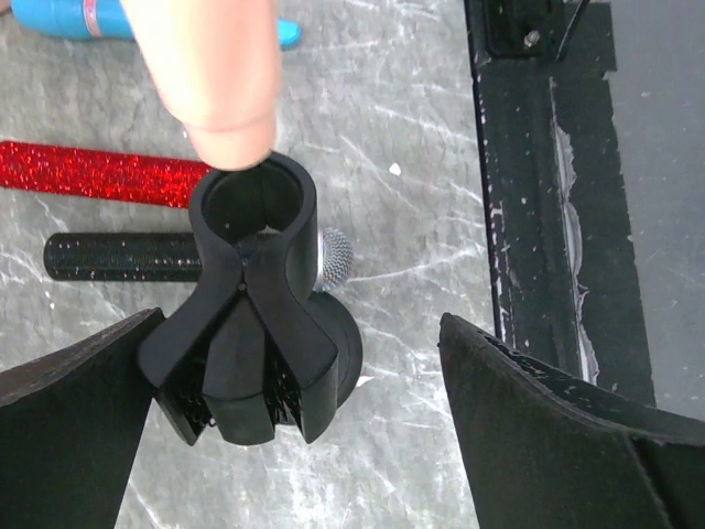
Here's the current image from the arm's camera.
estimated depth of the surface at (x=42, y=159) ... 356 mm
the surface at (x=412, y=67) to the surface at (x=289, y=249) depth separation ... 277 mm
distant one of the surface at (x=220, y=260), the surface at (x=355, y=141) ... The surface at (x=355, y=141)
